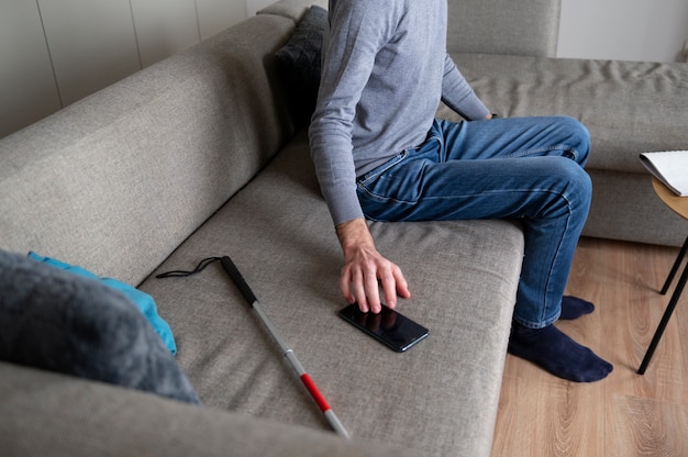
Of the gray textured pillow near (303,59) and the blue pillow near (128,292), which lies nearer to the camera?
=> the blue pillow
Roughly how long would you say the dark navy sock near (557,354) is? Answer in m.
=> 0.25 metres
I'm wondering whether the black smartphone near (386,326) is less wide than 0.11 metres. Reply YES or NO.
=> YES
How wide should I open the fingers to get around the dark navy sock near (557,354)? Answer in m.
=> 0.09 metres
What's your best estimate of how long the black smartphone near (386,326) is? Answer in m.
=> 0.16 metres
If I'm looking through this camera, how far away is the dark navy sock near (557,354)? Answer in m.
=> 2.25 metres
